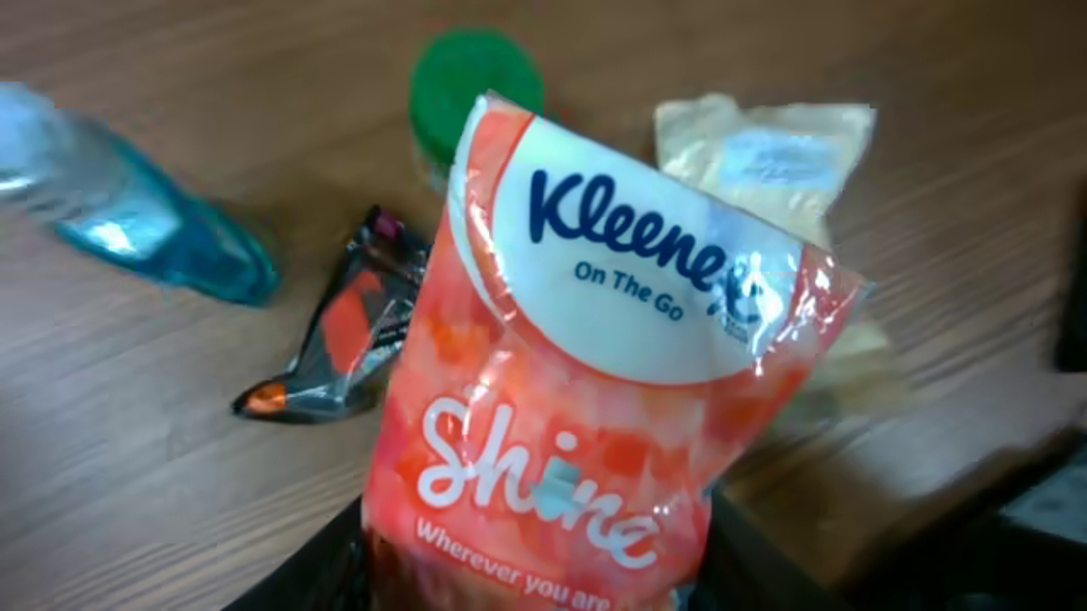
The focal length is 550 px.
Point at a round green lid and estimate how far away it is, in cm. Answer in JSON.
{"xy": [473, 61], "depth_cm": 27.0}
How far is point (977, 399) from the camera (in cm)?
41.7
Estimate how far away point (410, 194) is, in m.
0.34
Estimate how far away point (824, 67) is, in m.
0.41
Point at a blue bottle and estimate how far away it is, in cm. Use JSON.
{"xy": [80, 179], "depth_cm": 15.8}
